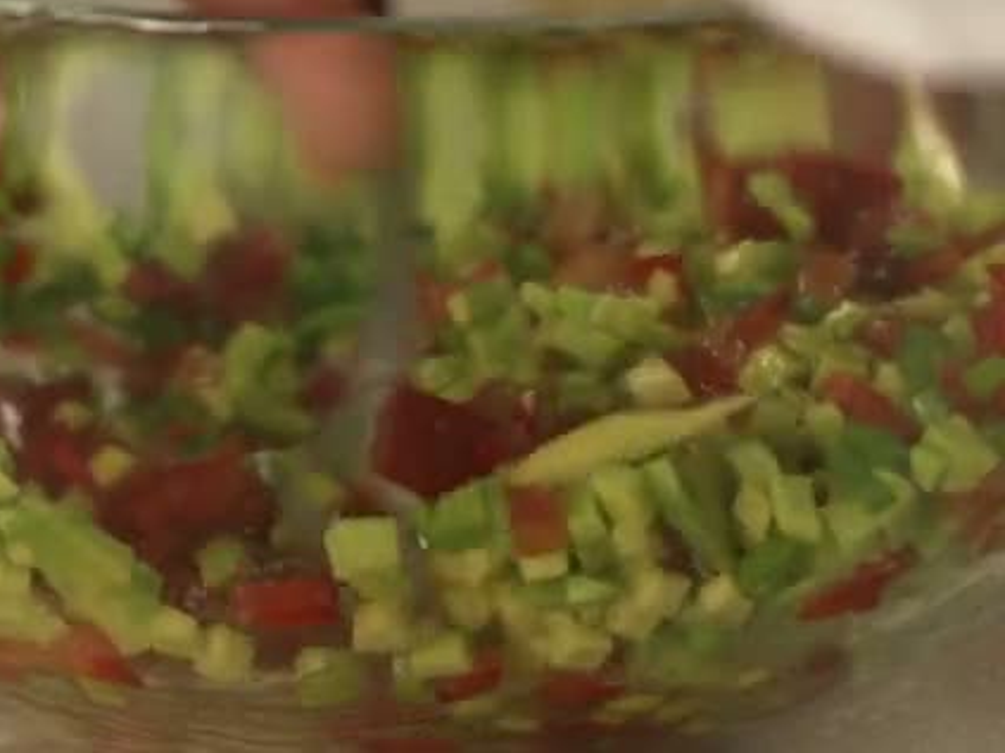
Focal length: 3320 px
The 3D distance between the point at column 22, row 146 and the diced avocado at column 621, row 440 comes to 106 mm.
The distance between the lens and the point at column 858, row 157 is 509 mm.
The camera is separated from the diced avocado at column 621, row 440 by 528 mm.
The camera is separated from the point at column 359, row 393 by 530 mm.
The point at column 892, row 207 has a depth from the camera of 520 mm.
